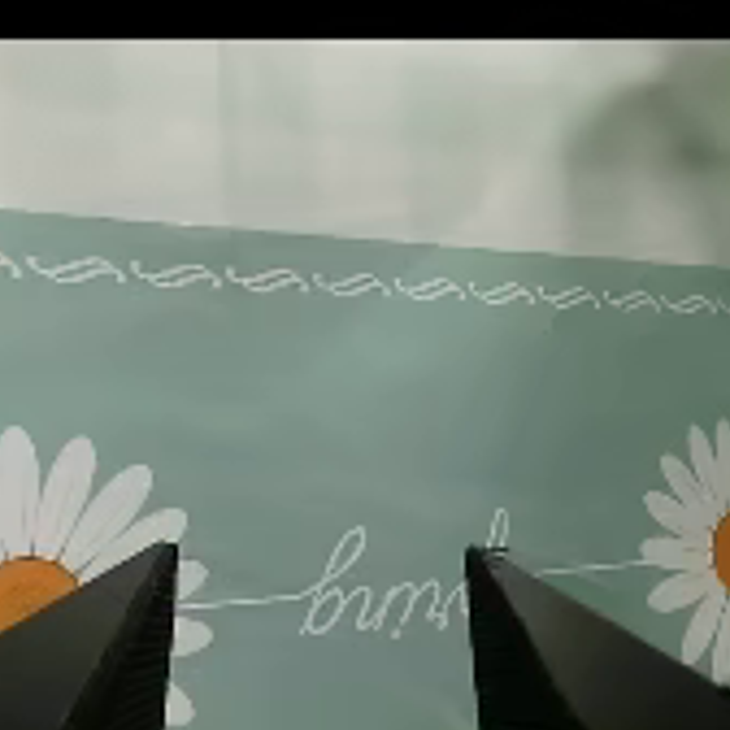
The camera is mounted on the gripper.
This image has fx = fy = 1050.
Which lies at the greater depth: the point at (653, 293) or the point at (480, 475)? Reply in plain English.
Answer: The point at (653, 293) is farther.
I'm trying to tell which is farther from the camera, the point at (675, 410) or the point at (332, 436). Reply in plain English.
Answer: The point at (675, 410) is further.
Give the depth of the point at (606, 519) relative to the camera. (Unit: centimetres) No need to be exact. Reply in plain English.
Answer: Roughly 44 cm.
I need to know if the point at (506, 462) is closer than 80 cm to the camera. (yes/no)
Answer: Yes
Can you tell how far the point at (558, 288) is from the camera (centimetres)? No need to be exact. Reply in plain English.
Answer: Roughly 45 cm from the viewpoint.
